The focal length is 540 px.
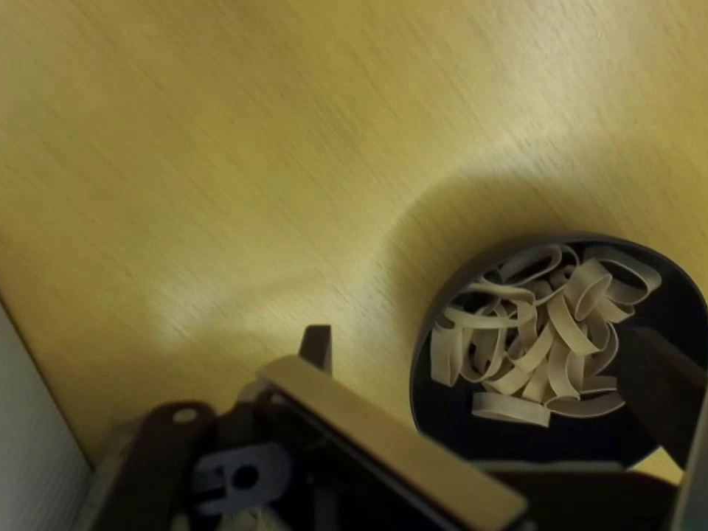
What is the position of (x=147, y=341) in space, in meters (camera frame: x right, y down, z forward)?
(-0.134, 0.050, 0.358)

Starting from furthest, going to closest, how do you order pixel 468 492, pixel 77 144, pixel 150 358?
pixel 150 358 → pixel 77 144 → pixel 468 492

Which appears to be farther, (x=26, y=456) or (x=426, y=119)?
(x=26, y=456)

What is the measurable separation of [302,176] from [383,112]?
5.9cm

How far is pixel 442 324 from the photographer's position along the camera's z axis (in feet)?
1.09

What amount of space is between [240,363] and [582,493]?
0.30 meters

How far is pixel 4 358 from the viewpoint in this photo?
1.092 feet

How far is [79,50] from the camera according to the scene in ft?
0.95

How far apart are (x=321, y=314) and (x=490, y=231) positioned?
120mm

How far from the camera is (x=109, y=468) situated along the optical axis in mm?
360

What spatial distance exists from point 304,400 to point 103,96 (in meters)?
0.26

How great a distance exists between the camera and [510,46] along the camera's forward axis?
0.29 meters

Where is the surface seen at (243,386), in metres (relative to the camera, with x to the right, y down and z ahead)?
(-0.076, 0.083, 0.373)

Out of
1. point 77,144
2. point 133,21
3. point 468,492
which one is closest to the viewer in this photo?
point 468,492

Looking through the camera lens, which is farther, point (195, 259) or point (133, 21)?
point (195, 259)

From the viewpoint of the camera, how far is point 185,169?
314 mm

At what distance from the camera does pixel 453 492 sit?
3.01 inches

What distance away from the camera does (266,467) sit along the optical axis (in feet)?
0.37

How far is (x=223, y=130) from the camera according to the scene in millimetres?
305

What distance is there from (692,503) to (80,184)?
12.88 inches

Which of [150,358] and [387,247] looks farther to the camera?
[150,358]

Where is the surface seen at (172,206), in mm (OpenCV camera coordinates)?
(-106, -35, 322)

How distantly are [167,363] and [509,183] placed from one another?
0.817 feet
